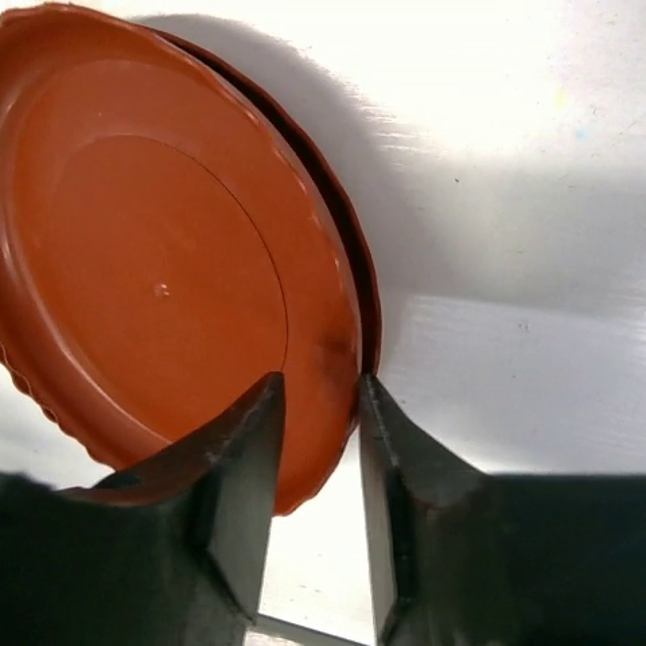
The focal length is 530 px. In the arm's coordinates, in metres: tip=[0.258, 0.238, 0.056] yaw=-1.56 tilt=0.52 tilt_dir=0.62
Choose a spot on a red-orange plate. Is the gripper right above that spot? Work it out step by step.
Red-orange plate: pixel (147, 259)
Where the gripper would land: (338, 358)
Gap right in the picture ≈ -0.077 m
Gap up in the picture ≈ 0.019 m
Picture right, in the arm's axes = (cos(yaw), sin(yaw)) = (cos(-1.56), sin(-1.56)) = (0.011, -1.000)
Picture up, in the arm's axes = (-sin(yaw), cos(yaw)) = (1.000, 0.011)
Move = gap right * picture right + gap up * picture up = -0.077 * (0.011, -1.000) + 0.019 * (1.000, 0.011) = (0.018, 0.077) m
Target = tip + move = (0.258, 0.238) + (0.018, 0.077) = (0.276, 0.315) m
Length of the move = sqrt(0.018^2 + 0.077^2) = 0.079 m
Lined up (within 0.02 m)? 0.079 >= 0.02, so no
